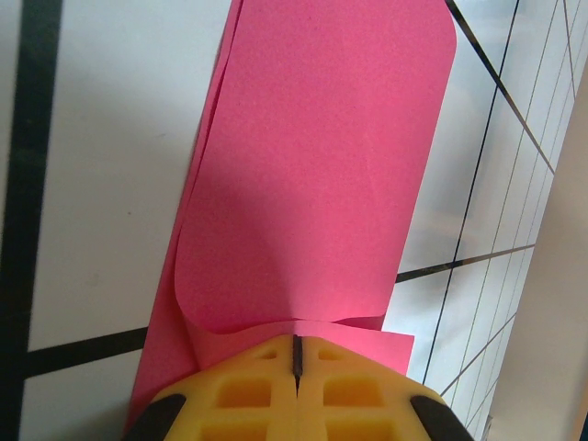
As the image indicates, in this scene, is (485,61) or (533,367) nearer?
(485,61)

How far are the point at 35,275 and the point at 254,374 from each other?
0.140ft

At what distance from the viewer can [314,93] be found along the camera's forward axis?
8.2 centimetres

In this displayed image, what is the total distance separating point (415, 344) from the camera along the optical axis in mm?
182

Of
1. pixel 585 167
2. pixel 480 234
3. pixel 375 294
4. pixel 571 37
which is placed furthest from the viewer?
pixel 585 167

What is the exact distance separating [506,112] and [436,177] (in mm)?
106

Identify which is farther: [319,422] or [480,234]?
[480,234]

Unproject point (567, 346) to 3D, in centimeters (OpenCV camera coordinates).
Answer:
(40.8, 18.4, 53.3)

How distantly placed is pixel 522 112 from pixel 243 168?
0.26m

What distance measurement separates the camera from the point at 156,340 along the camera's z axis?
65 millimetres

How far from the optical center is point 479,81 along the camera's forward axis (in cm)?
16.5

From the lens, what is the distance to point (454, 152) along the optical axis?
0.529ft

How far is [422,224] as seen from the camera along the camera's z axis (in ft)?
0.50

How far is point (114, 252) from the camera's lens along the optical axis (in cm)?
5.5

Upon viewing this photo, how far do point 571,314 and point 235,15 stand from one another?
0.65 m

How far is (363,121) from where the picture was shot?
0.325 ft

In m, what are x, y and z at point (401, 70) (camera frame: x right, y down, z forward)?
(0.033, -0.046, 0.108)
